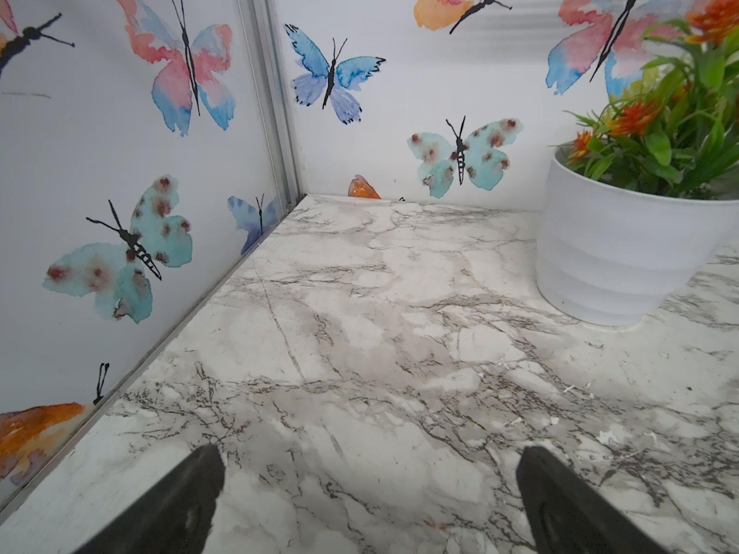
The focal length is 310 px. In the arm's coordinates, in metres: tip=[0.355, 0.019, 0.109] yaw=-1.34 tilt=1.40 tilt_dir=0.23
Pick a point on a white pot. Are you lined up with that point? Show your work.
White pot: at (625, 245)
Going straight down, the gripper lands: below the image
Error right in the image ≈ 0.176 m
Error up in the image ≈ 0.137 m
Image right, in the arm's axes = (cos(yaw), sin(yaw)) = (cos(-1.34), sin(-1.34)) = (0.229, -0.973)
Image up, in the arm's axes = (-sin(yaw), cos(yaw)) = (0.973, 0.229)
Move = error right × image right + error up × image up = 0.176 × (0.229, -0.973) + 0.137 × (0.973, 0.229) = (0.174, -0.140) m
New position = tip + move = (0.355, 0.019) + (0.174, -0.140) = (0.529, -0.121) m
Length of the move = √(0.174² + (-0.140)²) = 0.223 m
Lined up (within 0.02 m)? 0.223 ≥ 0.02, so no
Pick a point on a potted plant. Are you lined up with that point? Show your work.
Potted plant: at (656, 187)
Going straight down, the gripper lands: below the image
Error right in the image ≈ 0.185 m
Error up in the image ≈ 0.145 m
Image right, in the arm's axes = (cos(yaw), sin(yaw)) = (cos(-1.34), sin(-1.34)) = (0.229, -0.973)
Image up, in the arm's axes = (-sin(yaw), cos(yaw)) = (0.973, 0.229)
Move = error right × image right + error up × image up = 0.185 × (0.229, -0.973) + 0.145 × (0.973, 0.229) = (0.183, -0.147) m
New position = tip + move = (0.355, 0.019) + (0.183, -0.147) = (0.538, -0.128) m
Length of the move = √(0.183² + (-0.147)²) = 0.235 m
Lined up (within 0.02 m)? 0.235 ≥ 0.02, so no
